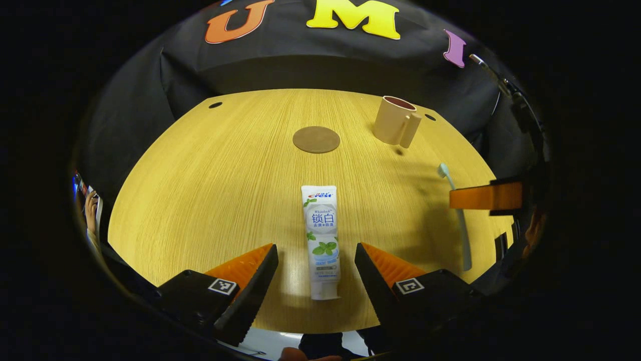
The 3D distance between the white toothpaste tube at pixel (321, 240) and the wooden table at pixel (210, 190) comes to 18.2 centimeters.
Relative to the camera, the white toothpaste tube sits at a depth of 15.4 centimeters.
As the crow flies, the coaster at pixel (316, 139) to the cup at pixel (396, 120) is 16.1 centimeters.
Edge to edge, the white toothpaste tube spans 3.1 centimeters.
